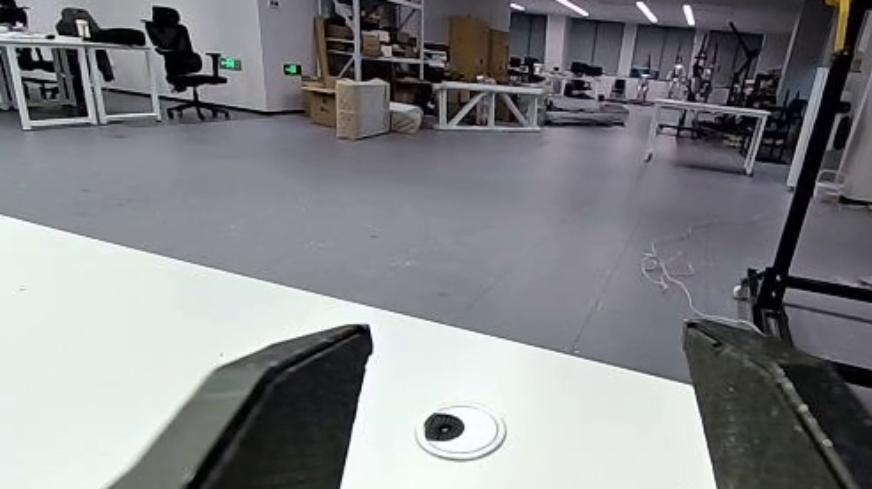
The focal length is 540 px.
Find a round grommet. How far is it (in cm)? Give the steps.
Pixel: (461, 433)
Endpoints: (415, 432), (504, 432)
Size in pixels = 504 - 415 = 89 px
Actual size ~ 5.9 cm
Depth = focal length * actual size / size in pixels = 540 * 5.9 / 89 = 35.8 cm
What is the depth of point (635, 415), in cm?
39.6
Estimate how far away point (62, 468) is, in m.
0.300
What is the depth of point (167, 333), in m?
0.441
